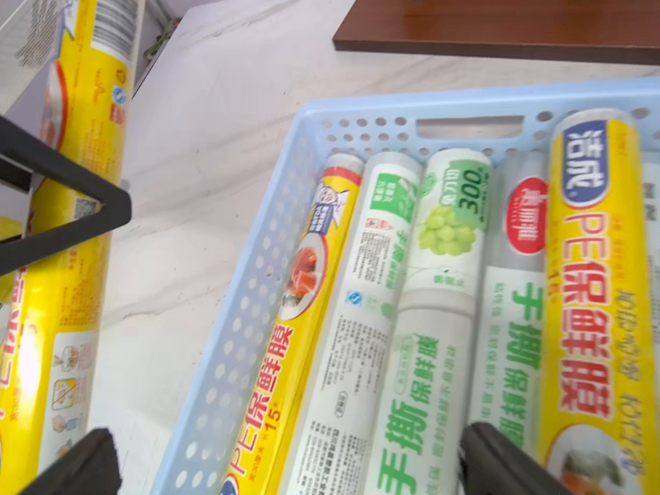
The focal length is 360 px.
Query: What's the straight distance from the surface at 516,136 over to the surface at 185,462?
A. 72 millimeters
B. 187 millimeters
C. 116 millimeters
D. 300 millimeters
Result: D
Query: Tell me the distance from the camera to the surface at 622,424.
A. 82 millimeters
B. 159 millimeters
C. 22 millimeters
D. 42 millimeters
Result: B
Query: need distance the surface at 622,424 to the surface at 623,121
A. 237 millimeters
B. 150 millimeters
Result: B
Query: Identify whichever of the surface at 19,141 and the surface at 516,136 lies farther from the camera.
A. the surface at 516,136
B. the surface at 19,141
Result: A
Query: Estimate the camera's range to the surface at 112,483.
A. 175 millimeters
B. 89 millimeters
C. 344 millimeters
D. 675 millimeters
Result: B
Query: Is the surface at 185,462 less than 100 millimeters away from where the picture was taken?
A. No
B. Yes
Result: A
